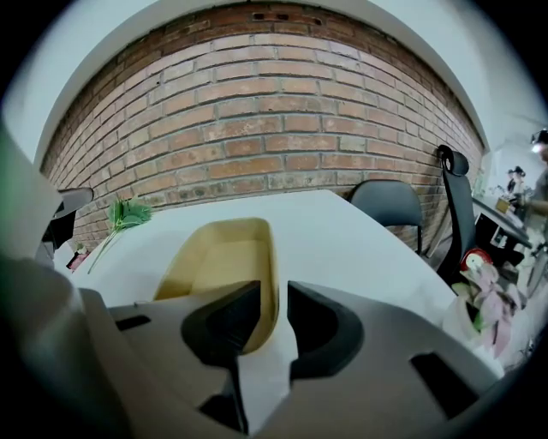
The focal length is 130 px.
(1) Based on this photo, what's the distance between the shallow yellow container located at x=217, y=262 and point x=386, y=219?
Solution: around 57.1 cm
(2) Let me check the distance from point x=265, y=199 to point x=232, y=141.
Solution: around 19.9 cm
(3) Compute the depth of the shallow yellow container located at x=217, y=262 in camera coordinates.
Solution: around 16.1 cm
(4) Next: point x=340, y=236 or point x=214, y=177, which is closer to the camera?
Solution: point x=340, y=236
